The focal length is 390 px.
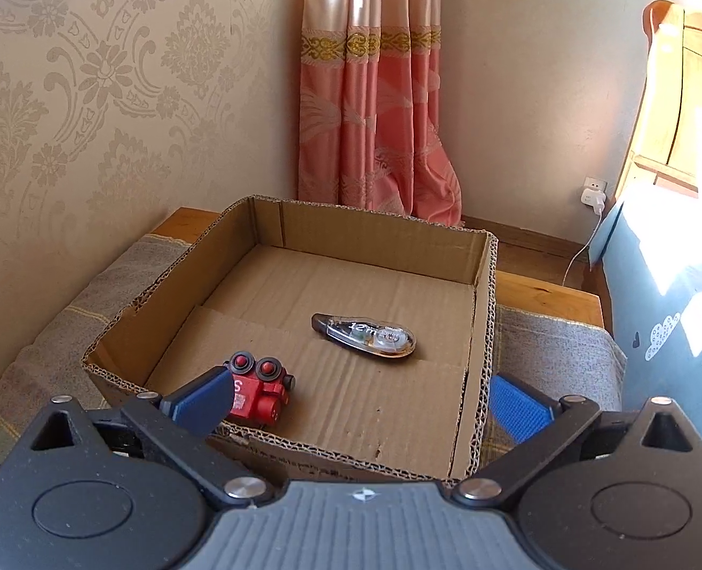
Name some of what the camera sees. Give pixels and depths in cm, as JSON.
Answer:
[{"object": "cardboard box", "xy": [377, 246], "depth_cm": 39.3}, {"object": "correction tape dispenser", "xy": [365, 335], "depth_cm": 31.0}]

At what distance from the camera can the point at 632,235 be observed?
91.3 cm

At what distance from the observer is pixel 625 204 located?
999 mm

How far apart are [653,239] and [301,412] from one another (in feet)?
3.192

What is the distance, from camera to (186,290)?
326 mm

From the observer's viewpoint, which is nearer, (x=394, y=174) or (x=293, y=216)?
(x=293, y=216)

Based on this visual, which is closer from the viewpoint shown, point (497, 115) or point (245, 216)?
point (245, 216)

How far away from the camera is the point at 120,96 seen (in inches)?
14.79

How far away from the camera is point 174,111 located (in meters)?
0.480

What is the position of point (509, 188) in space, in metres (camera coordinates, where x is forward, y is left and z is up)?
(1.326, -0.571, 0.348)

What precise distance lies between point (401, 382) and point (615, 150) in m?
1.315

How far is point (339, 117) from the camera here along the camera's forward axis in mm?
798

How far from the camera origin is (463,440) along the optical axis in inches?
8.63

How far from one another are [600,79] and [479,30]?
43.2 centimetres

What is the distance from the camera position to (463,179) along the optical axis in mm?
1356

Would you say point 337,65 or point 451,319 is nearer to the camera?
point 451,319

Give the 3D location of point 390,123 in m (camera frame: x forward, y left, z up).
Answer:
(0.942, -0.098, 0.409)

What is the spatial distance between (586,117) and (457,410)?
1261 millimetres
